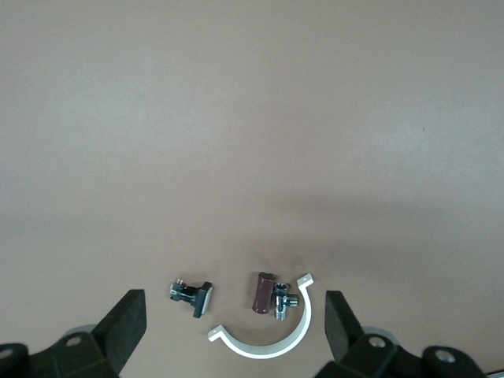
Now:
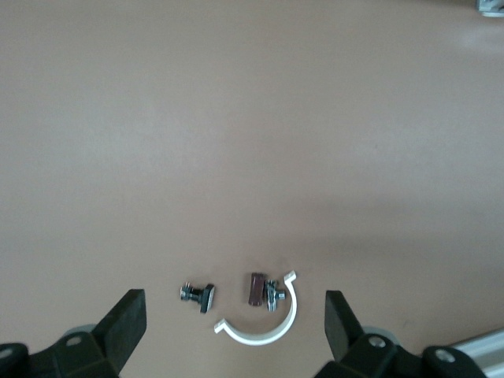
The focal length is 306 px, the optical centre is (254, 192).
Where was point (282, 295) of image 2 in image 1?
[293, 302]
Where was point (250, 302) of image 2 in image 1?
[254, 308]
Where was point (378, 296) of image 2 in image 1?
[408, 310]
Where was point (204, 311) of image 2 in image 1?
[198, 315]
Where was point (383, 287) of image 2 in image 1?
[416, 299]
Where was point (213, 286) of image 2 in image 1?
[210, 285]
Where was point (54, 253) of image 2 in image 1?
[17, 233]
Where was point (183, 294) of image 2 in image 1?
[173, 293]
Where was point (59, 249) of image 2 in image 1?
[23, 228]
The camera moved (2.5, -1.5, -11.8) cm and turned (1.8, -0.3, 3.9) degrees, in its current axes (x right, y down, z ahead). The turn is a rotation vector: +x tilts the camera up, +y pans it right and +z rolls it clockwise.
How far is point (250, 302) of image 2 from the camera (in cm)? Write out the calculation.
Same point in image 1: (254, 308)
Lens distortion: small
With the camera's turn undone = (254, 308) rotated by (-1.8, 0.3, -3.9) degrees = (264, 319)
Disparity in y = 319 − 302 = 17 px
Pixels from centre = 319 − 192 = 127 px
Depth = (focal length × move down − pixels from centre × move ahead) / disparity = (306 × (-1.5) − 127 × (-11.8)) / 17 = (-459 − (-1498.6)) / 17 = 1039.6 / 17 = 61.2 cm
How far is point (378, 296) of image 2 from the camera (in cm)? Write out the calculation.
Same point in image 1: (408, 310)
Lens distortion: small
With the camera's turn undone = (408, 310) rotated by (-1.8, 0.3, -3.9) degrees = (420, 310)
Disparity in x = 420 − 378 = 42 px
Pixels from centre = 420 − 254 = 166 px
Depth = (focal length × move right − pixels from centre × move ahead) / disparity = (306 × 2.5 − 166 × (-11.8)) / 42 = (765 − (-1958.8)) / 42 = 2723.8 / 42 = 64.9 cm
